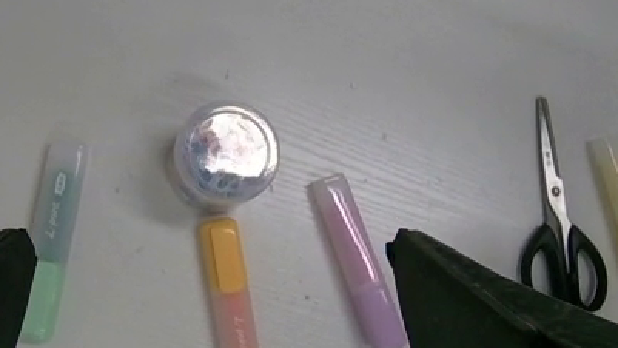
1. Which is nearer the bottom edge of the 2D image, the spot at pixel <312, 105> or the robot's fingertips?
the robot's fingertips
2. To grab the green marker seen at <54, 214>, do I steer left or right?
left
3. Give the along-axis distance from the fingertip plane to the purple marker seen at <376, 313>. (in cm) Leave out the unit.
8.9
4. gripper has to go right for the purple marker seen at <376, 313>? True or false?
true
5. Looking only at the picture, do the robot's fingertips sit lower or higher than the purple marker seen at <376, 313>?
higher
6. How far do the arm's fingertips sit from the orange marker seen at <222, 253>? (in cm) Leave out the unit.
21.6
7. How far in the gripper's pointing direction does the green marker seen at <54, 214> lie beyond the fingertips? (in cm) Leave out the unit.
12.2
